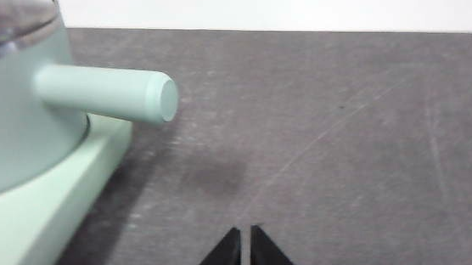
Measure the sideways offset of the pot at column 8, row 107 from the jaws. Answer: Left 5.4 inches.
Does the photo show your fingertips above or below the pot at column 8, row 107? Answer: Below.
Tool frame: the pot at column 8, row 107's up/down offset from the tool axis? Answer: Up 0.5 inches.
